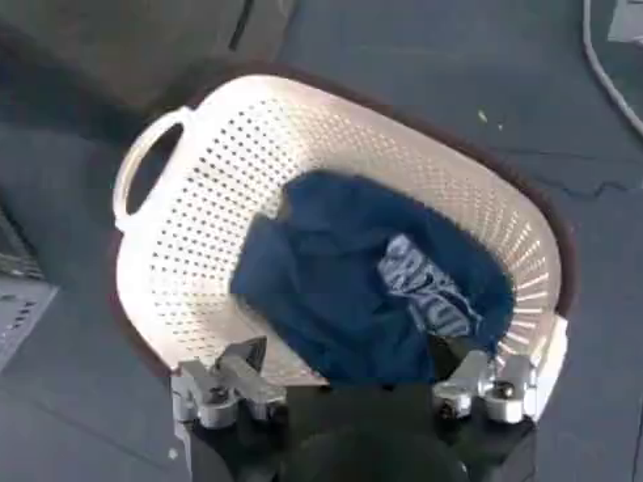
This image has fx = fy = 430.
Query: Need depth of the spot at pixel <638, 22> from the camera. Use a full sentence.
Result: The estimated depth of the spot at pixel <638, 22> from the camera is 50.7 cm.
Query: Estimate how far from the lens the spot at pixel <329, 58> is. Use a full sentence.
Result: From the viewpoint of this photo, the spot at pixel <329, 58> is 64.3 cm away.
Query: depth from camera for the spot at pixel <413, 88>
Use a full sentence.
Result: Measured from the camera, the spot at pixel <413, 88> is 59.2 cm away.
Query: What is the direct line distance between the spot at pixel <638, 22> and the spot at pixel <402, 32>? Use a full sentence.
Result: Taking depth into account, the spot at pixel <638, 22> and the spot at pixel <402, 32> are 28.5 cm apart.
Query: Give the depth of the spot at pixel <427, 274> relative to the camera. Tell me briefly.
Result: The depth of the spot at pixel <427, 274> is 47.4 cm.
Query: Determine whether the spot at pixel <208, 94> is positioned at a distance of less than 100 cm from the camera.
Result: Yes
